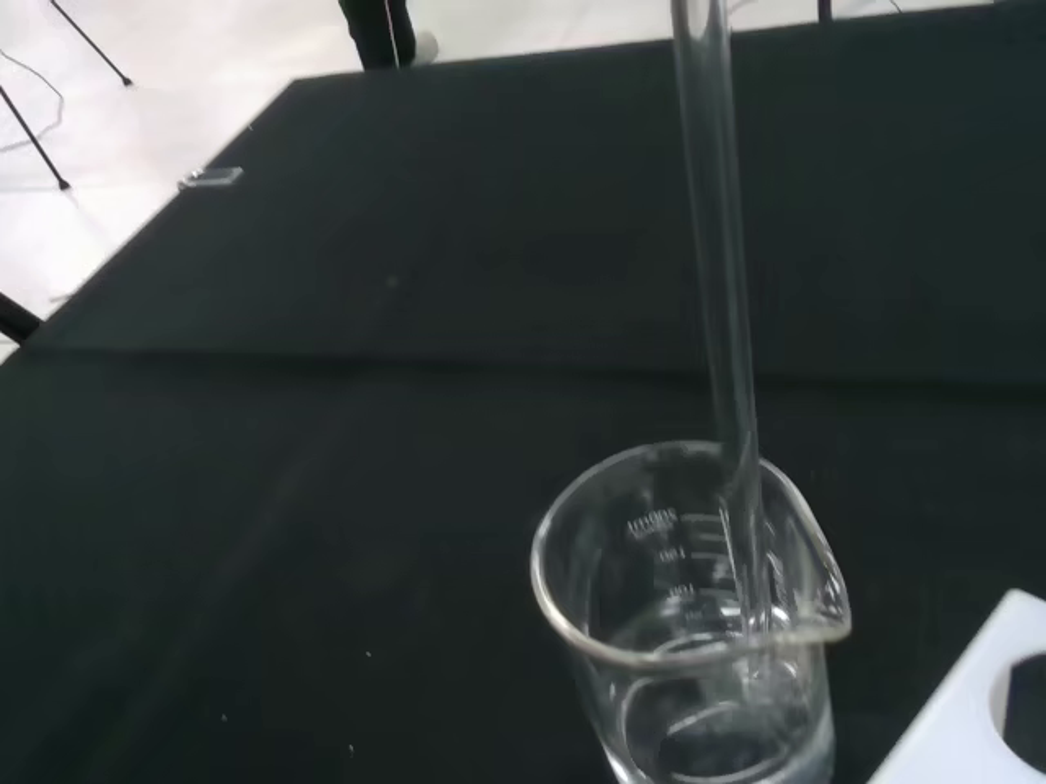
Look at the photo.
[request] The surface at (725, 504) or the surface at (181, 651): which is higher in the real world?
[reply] surface at (725, 504)
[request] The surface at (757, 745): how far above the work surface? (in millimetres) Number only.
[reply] 27
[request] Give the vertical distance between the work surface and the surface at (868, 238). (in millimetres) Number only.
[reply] 0
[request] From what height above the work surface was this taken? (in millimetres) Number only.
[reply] 279
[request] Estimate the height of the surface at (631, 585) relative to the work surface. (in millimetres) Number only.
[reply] 55
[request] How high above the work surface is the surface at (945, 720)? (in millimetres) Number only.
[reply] 85
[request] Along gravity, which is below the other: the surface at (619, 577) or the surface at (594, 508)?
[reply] surface at (619, 577)
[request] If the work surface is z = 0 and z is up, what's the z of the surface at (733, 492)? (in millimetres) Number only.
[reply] 83
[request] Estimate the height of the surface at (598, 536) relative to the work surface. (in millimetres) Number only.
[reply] 78
